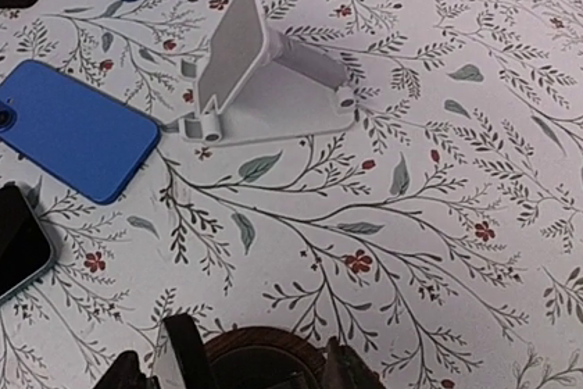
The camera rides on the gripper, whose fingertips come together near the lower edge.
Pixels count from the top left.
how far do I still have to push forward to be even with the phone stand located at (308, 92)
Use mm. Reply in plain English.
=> Measured along the approach axis, the fingertips are short of the phone stand located at (308, 92) by 253 millimeters.
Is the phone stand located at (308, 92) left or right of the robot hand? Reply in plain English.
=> The phone stand located at (308, 92) lies to the gripper's right.
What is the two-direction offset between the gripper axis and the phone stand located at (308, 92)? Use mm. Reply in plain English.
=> Aligning the claw with the phone stand located at (308, 92) in the tool frame takes 57 millimeters right and 33 millimeters down.
